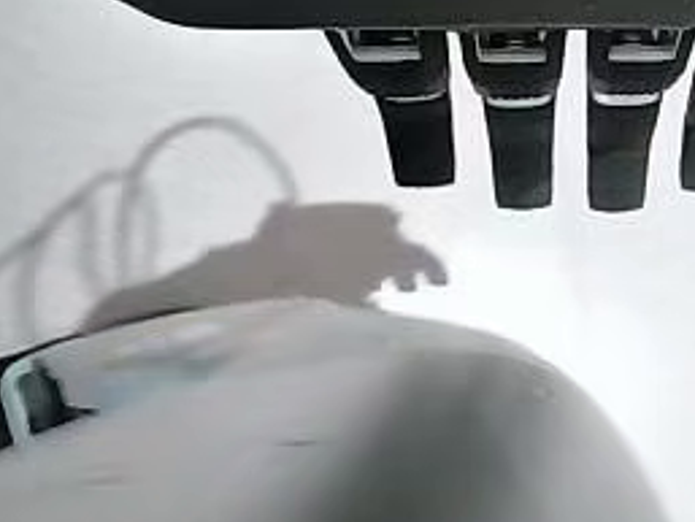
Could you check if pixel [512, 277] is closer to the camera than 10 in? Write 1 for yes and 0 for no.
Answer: 0
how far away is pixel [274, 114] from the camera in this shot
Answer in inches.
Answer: 22.1 in or so.
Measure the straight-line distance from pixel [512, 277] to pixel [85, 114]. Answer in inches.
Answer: roughly 10.6 in
